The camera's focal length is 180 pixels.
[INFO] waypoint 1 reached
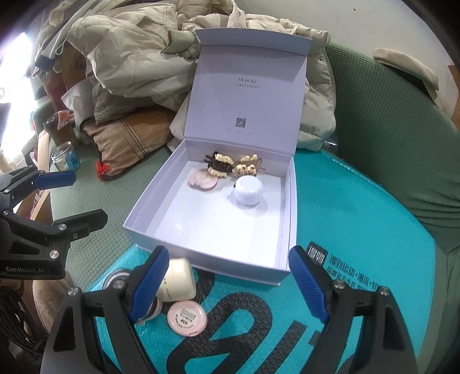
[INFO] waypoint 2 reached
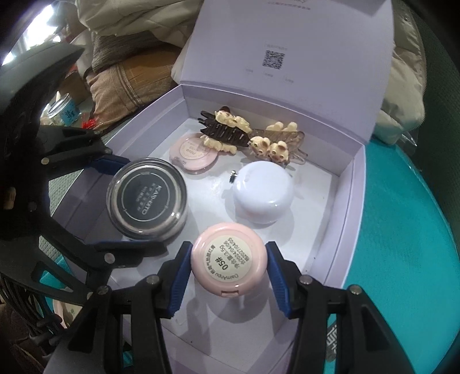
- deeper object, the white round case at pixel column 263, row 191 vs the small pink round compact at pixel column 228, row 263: The white round case.
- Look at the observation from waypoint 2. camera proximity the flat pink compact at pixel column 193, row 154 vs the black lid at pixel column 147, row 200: The black lid.
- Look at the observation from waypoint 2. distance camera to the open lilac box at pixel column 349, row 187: 4.9in.
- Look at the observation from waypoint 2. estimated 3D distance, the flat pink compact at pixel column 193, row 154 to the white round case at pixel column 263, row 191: 3.5in.
